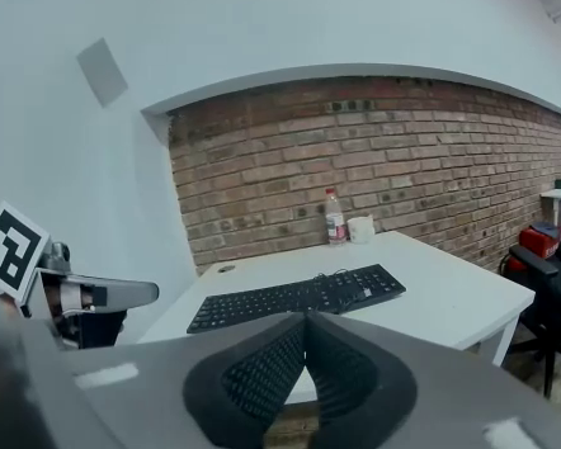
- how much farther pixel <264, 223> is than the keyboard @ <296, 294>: 38.7 centimeters
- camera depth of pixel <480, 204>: 69.4 centimeters
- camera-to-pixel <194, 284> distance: 62.7 centimeters
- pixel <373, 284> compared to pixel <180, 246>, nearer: pixel <373, 284>
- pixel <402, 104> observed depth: 65.5 centimeters
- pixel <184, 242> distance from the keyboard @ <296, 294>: 60.7 centimeters
